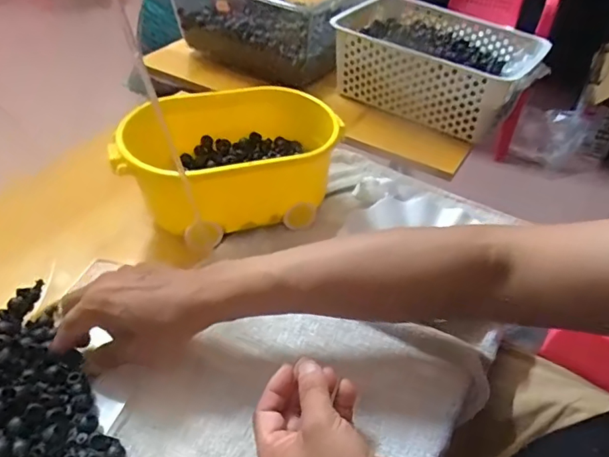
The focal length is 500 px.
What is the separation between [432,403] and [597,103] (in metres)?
1.520

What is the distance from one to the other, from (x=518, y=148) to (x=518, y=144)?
0.017 meters

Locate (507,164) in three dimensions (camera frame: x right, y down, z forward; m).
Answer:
(0.715, -0.222, 1.727)

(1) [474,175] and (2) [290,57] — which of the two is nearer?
(2) [290,57]

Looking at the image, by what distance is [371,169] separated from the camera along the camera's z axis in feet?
2.345

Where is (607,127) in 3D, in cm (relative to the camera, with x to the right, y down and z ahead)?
(103.2, -34.1, 166.0)

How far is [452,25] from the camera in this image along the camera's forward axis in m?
0.867

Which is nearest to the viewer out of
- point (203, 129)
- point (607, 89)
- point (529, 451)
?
point (529, 451)

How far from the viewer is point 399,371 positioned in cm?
45.5

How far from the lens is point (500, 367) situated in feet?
1.727

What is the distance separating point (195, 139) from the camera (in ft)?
2.172

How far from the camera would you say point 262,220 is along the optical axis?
1.869ft

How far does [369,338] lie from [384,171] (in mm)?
300

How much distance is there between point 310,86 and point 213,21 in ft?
0.621

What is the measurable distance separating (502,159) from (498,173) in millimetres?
58

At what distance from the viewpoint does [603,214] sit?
1.686 meters

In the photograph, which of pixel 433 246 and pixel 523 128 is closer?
pixel 433 246

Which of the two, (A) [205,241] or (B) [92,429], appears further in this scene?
(A) [205,241]

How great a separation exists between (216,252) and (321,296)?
0.582 ft

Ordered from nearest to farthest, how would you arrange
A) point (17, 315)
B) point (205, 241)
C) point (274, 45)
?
point (17, 315) < point (205, 241) < point (274, 45)

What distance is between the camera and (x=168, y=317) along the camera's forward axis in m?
0.399

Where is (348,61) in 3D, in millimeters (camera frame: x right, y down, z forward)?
(72, -264, 820)

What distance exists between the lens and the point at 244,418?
1.361ft
